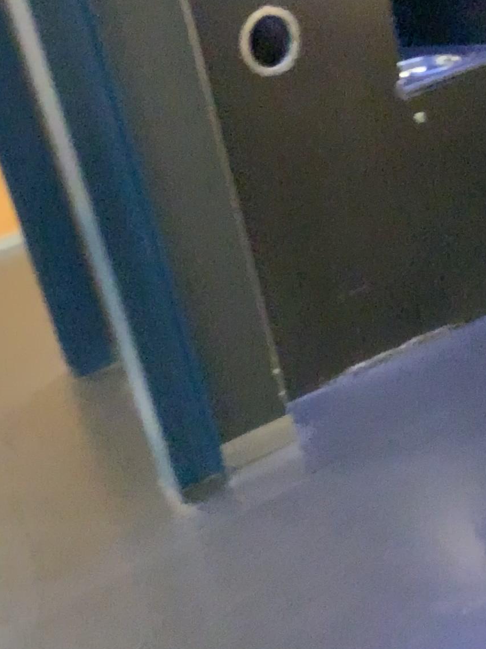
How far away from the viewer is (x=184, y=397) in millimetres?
2544

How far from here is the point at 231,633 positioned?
2068 millimetres

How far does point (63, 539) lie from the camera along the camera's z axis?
2.56 meters

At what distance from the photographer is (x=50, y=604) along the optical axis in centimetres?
231

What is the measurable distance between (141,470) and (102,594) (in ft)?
1.86

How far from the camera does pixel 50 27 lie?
84.3 inches

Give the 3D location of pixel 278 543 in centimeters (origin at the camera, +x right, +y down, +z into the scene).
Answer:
(9, 54, 232)

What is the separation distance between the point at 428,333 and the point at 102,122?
4.64 feet

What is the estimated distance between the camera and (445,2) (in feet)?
10.7

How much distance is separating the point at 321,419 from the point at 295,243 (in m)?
0.54

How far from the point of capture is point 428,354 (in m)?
3.03

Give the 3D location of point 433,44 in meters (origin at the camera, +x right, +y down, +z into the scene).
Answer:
(0.67, -0.99, 3.24)

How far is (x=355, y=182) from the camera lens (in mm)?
2886

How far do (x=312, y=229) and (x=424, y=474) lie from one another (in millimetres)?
843

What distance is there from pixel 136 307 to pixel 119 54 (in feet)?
2.15

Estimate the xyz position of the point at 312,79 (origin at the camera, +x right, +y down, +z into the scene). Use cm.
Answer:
(21, -73, 273)

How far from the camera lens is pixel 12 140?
128 inches
